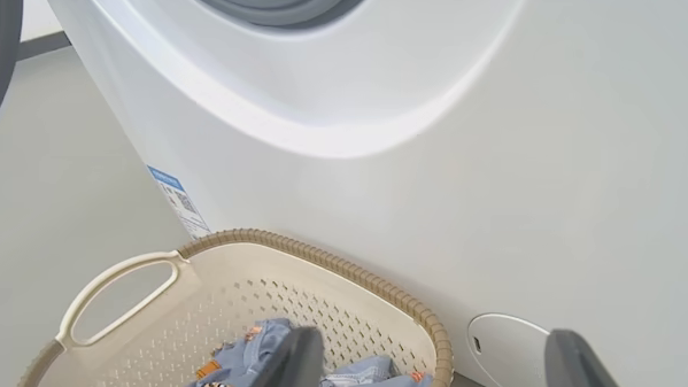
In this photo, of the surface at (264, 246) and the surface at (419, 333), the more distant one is the surface at (264, 246).
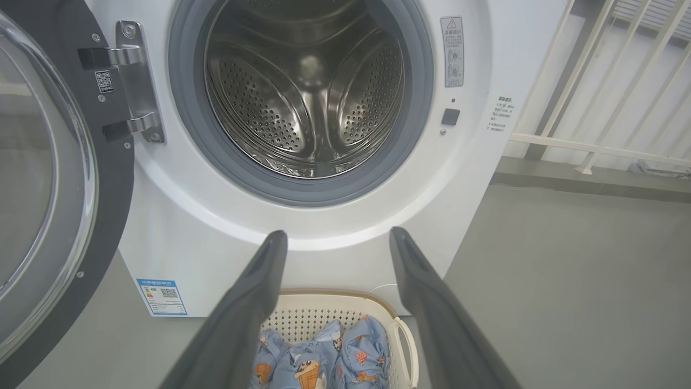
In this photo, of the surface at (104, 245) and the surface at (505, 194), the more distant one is the surface at (505, 194).
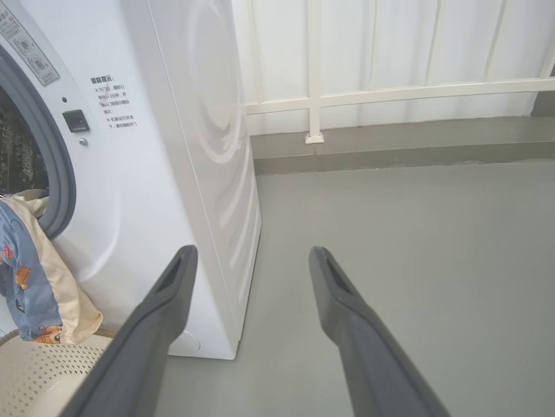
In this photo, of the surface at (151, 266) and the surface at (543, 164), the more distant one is the surface at (543, 164).
